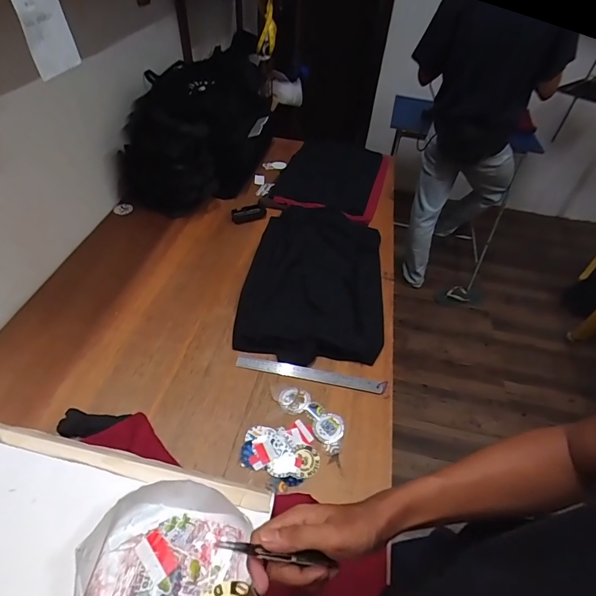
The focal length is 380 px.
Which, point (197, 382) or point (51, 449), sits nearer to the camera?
point (51, 449)

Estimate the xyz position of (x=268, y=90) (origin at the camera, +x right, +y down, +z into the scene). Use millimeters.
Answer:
(-121, -848, 1570)

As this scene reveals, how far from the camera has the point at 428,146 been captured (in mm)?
1736

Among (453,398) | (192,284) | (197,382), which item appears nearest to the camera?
(197,382)

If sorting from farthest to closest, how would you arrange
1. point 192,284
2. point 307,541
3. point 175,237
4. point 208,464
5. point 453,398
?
1. point 453,398
2. point 175,237
3. point 192,284
4. point 208,464
5. point 307,541

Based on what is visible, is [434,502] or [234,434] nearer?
[434,502]

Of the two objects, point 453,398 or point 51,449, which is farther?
point 453,398

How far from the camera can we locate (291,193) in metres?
1.522

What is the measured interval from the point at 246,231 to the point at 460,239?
1711mm

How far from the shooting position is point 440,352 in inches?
76.50

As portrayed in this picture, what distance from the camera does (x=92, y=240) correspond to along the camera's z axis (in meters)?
1.151

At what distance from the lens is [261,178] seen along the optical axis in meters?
1.386

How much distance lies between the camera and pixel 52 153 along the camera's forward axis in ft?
3.352

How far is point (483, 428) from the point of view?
1659 millimetres

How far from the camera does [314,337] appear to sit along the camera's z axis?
34.95 inches

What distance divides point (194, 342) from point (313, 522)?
1.960ft

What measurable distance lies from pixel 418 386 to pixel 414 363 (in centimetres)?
11.8

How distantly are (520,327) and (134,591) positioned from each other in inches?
87.81

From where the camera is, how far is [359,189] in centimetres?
166.2

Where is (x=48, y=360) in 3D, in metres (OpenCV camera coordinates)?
(-0.542, 0.136, 0.834)

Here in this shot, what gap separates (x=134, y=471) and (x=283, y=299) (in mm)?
521

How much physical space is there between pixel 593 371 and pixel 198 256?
1971mm

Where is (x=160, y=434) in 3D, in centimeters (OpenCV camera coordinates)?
(-26.4, 26.1, 73.5)
